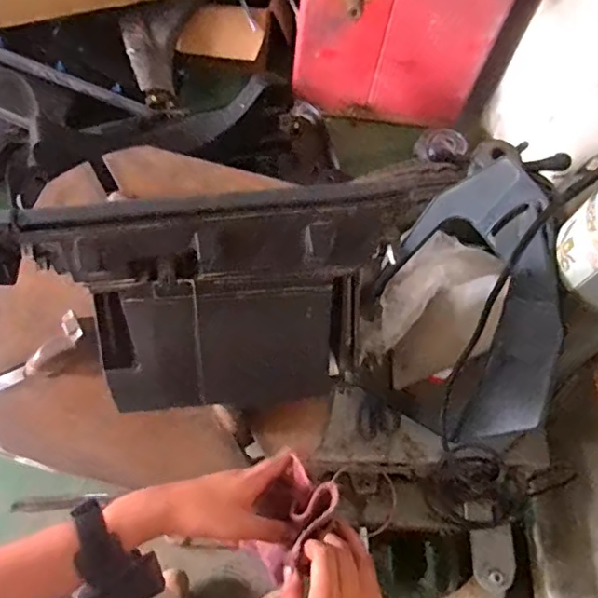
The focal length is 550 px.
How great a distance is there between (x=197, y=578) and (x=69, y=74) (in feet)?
4.775

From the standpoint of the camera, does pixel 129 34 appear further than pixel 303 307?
Yes

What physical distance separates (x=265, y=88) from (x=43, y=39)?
2.141 feet

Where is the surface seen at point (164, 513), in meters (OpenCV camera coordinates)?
(-0.109, 0.173, 0.436)

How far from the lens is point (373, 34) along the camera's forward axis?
163.8 centimetres

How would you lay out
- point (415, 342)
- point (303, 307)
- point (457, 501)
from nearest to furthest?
point (303, 307), point (415, 342), point (457, 501)

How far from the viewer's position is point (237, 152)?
5.311 feet

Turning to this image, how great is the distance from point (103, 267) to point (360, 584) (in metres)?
0.365

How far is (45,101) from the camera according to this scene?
5.395 ft

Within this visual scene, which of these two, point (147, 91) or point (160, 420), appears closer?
point (160, 420)

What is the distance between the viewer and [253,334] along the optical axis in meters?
0.644

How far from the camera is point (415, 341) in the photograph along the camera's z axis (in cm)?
97.6

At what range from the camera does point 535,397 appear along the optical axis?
69.0 centimetres

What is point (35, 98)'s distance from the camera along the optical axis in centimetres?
164.1

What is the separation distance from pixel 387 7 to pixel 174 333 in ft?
4.315

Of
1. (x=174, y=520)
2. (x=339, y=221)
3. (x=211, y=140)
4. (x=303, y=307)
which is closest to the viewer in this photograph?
(x=174, y=520)

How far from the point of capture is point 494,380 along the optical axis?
739 millimetres

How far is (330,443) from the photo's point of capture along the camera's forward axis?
3.171 feet

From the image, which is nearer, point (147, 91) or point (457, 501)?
point (457, 501)

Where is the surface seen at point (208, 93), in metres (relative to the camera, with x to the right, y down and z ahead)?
(-0.300, -0.671, 1.815)

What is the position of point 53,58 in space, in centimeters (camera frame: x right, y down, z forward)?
(-71.1, -69.5, 157.8)

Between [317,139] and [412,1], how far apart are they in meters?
0.467

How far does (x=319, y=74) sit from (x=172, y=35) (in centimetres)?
46.5
